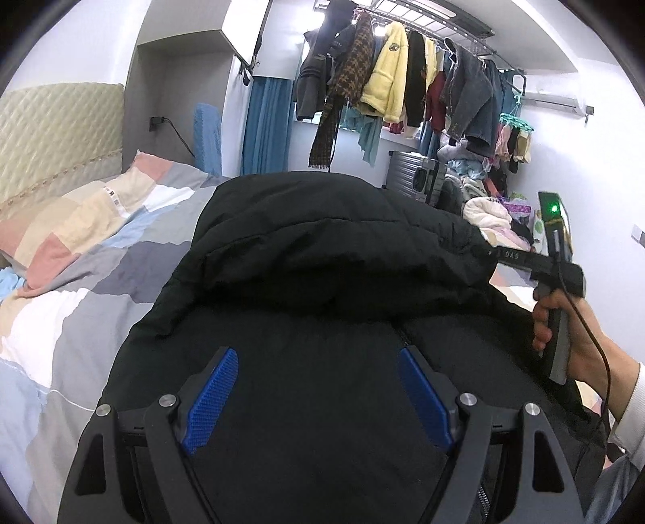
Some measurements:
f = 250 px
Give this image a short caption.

Gripper facing a black jacket in a bedroom

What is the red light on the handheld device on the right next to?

The light is green, not red; it's near the device's top.

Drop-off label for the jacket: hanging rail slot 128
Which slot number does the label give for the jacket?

Slot 128

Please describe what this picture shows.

A gripper with blue pads faces a black padded jacket in a bedroom, with a patchwork-patterned bed on the left, clothes hanging from a rack behind, and a hand holding a black device on the right.

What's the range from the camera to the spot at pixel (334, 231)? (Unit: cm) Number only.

24.1

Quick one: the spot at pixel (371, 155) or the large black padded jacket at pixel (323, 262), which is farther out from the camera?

spot at pixel (371, 155)

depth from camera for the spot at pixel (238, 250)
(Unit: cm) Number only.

23.3

